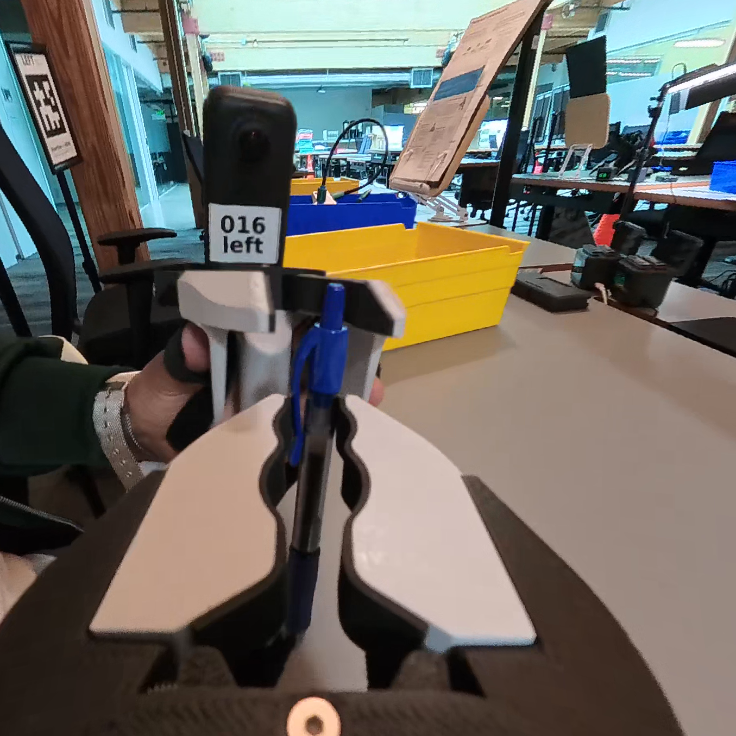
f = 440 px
Estimate the camera's range to the spot at (x=678, y=582). No need to be exact. Tell me briefly. 0.25 meters or so.
Tell me the distance between the camera and the spot at (x=325, y=459). No need to be exact. Tell me briefly. Approximately 0.13 meters.
In this picture, how far from the camera is the spot at (x=296, y=551)? No need to be exact. Tell me briefly. Around 0.14 meters.
please estimate depth for the spot at (x=301, y=475)
No need to be exact. Tell me briefly. It's 0.13 meters away.
Tell me: the spot at (x=130, y=525) or the spot at (x=431, y=283), which is nearer the camera? Tell me briefly. The spot at (x=130, y=525) sits closer.
what's the real distance the spot at (x=296, y=551) to the spot at (x=584, y=442)
No need to be exact. Tell me briefly. I'd say 0.30 meters.
How long would a straight line from the spot at (x=431, y=283) to the spot at (x=678, y=582) be? No need to be exact. Tell me briefly. Looks like 0.35 meters.
